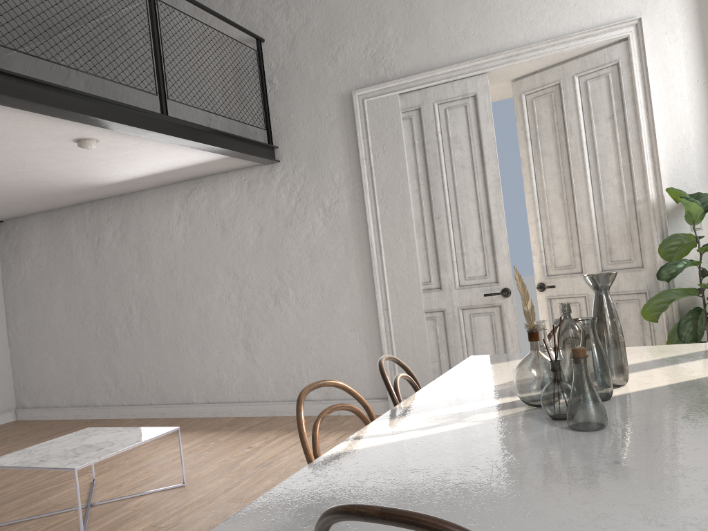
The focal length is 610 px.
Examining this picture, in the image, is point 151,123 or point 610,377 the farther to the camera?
point 151,123

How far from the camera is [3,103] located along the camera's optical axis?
3428mm

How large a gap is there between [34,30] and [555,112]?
573 cm

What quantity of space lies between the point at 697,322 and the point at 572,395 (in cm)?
294

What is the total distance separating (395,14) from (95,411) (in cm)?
535

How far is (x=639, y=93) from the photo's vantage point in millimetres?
4591

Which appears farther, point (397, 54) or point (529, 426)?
point (397, 54)

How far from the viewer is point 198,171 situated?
598 centimetres

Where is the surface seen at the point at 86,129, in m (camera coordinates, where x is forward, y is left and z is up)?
(4.16, 1.81, 0.96)

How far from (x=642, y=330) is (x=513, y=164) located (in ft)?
137

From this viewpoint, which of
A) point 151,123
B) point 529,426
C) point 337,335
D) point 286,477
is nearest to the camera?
point 529,426

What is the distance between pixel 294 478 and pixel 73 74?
6883 millimetres

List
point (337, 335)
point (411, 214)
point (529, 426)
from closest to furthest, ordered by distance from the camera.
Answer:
point (529, 426), point (411, 214), point (337, 335)

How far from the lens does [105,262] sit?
6899 millimetres

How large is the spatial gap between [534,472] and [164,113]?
3.99m

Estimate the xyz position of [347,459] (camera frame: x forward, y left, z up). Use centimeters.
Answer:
(159, 2, -49)

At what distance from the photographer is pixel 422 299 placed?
212 inches

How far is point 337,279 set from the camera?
5700mm

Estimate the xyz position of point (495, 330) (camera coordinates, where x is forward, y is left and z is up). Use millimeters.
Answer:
(5142, -1186, -504)

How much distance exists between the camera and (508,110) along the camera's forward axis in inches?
1701

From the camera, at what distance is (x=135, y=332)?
22.1ft

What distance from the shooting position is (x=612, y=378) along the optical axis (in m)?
2.05

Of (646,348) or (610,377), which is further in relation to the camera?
(646,348)
